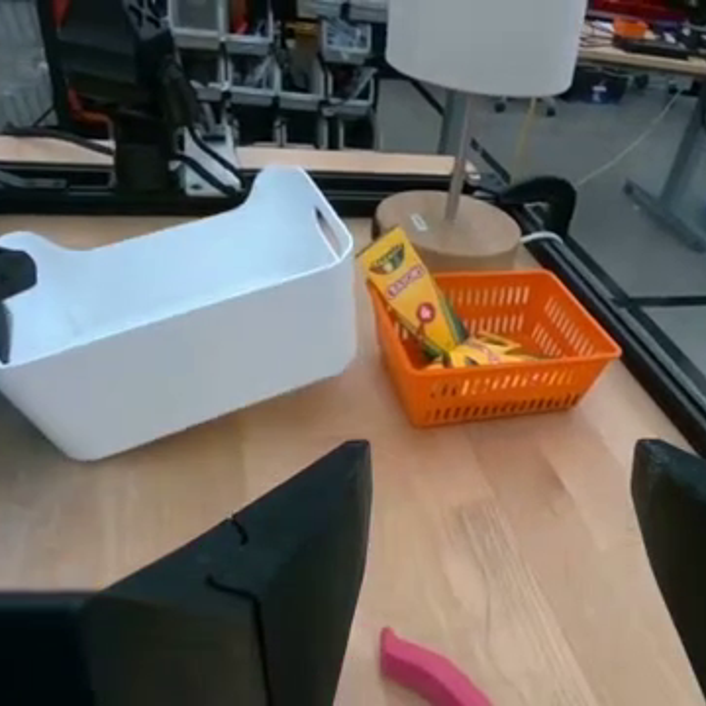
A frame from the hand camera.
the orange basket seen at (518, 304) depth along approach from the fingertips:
393 mm.
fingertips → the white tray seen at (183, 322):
248 mm.
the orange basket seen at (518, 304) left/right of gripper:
Right.
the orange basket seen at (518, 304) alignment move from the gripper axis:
50 mm right / 86 mm down.
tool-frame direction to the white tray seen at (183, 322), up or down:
Down.
